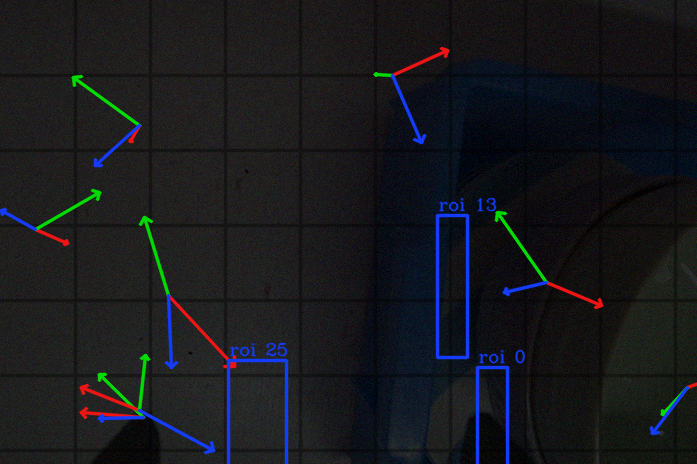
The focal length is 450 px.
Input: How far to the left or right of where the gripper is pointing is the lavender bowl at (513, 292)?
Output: My estimate is 8.9 cm right.
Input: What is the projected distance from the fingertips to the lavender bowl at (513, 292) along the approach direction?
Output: About 9.5 cm, forward only.
